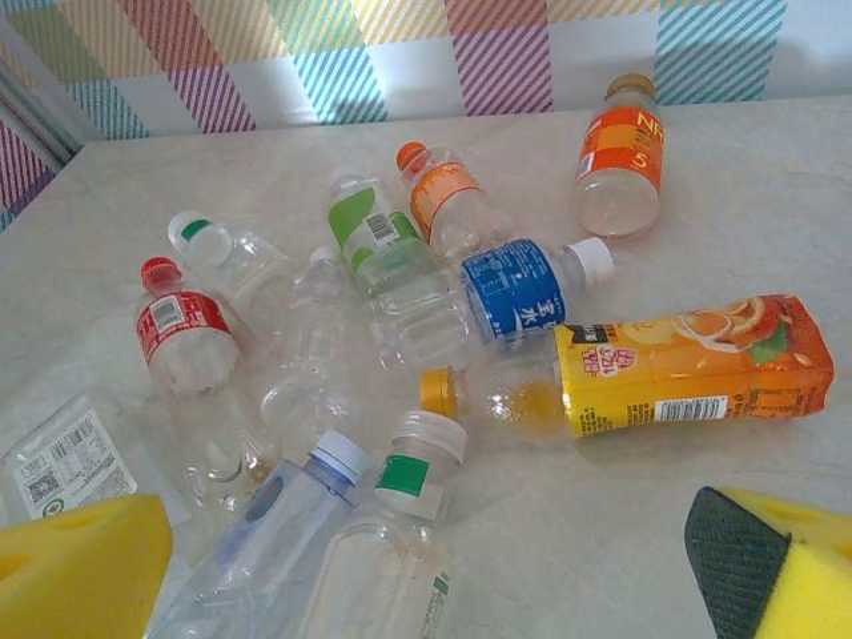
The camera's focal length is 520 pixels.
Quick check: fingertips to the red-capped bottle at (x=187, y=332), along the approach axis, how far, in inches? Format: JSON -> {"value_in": 9.9}
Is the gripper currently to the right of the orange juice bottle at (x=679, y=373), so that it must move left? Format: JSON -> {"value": false}
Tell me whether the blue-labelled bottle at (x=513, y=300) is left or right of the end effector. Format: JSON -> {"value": "right"}
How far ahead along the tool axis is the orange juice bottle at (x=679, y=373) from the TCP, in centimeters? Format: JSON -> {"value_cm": 15.2}
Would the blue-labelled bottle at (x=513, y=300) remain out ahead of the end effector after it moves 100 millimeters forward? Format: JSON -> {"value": true}
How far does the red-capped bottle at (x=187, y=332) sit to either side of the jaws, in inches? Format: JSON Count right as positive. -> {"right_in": -6.4}
